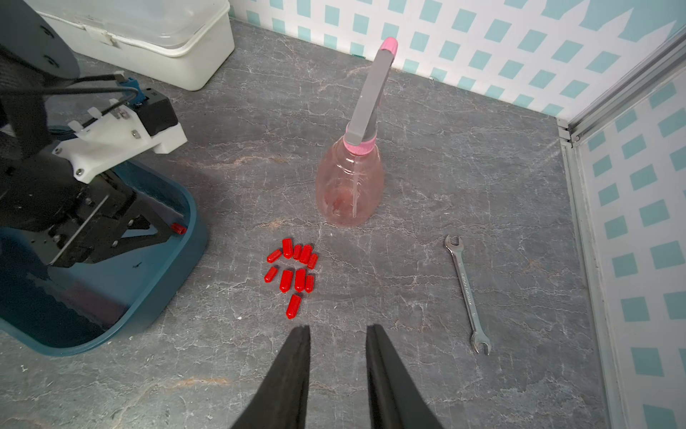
end effector approach distance the wrench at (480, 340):
5.0 inches
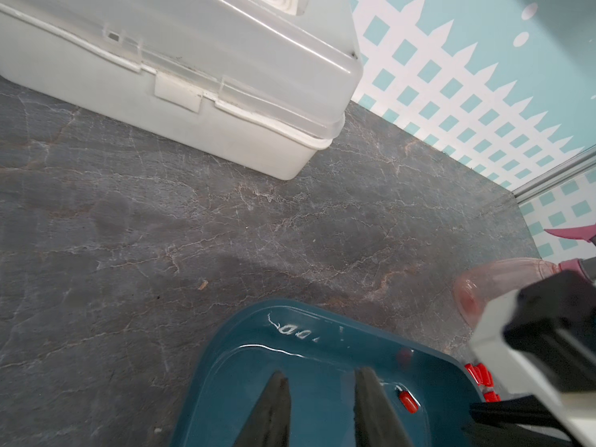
end effector approach distance the pink spray bottle:
8.7 inches
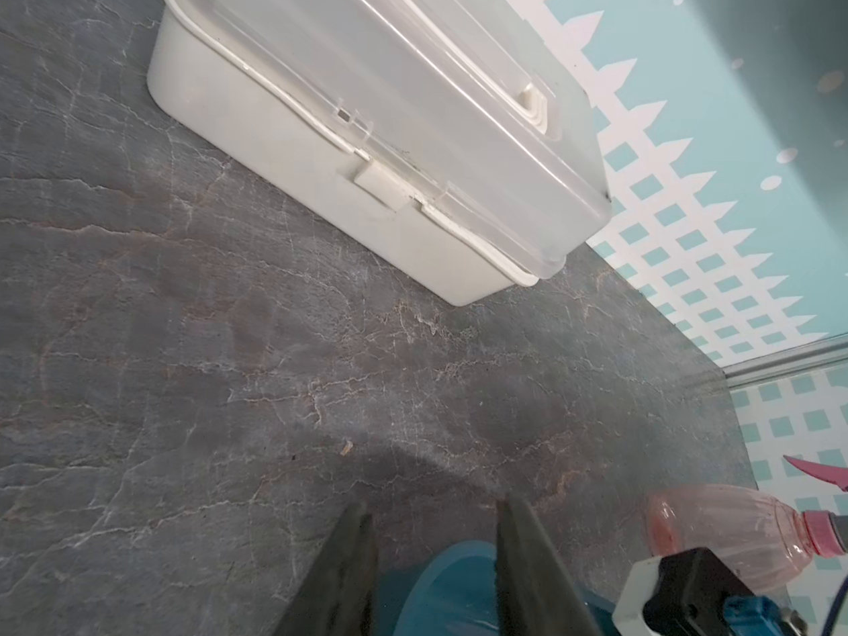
end effector approach distance the pink spray bottle:
6.8 inches
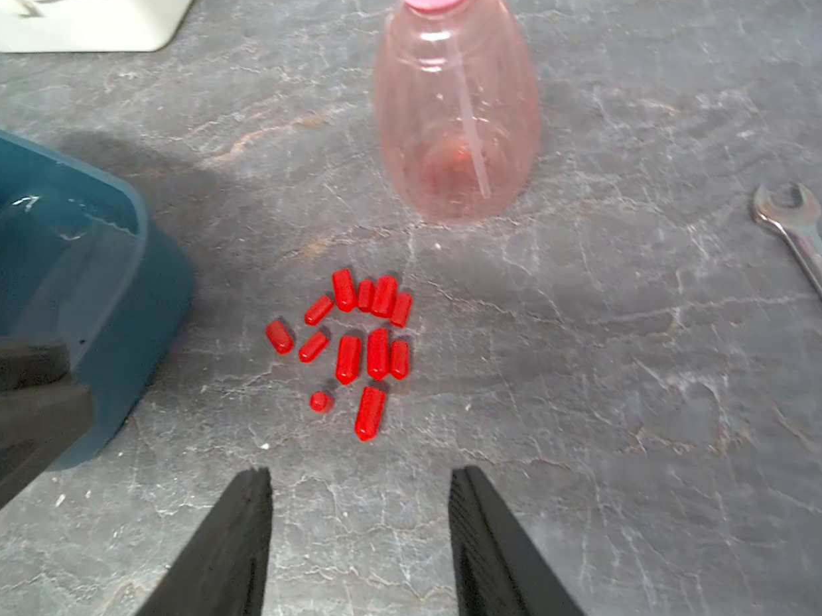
end effector approach distance the pink spray bottle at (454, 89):
5.5 inches
